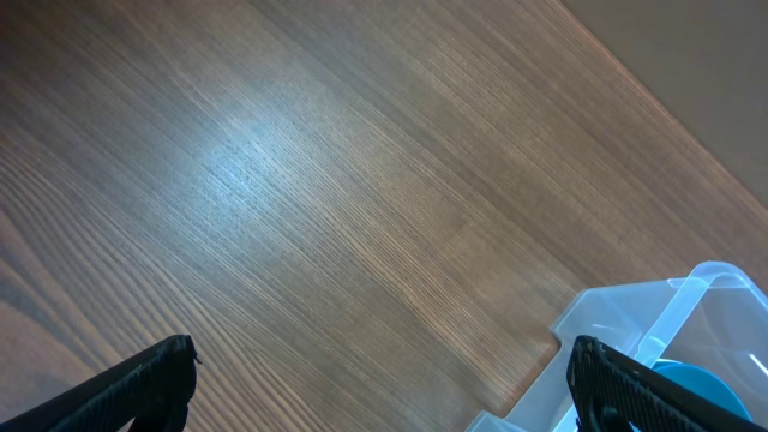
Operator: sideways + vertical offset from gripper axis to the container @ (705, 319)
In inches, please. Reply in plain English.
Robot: To center the container @ (705, 319) on the tool axis, the gripper moves 10.3 in right and 5.6 in down.
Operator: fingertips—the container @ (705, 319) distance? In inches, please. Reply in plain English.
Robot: The distance separating the container @ (705, 319) from the fingertips is 13.6 in.
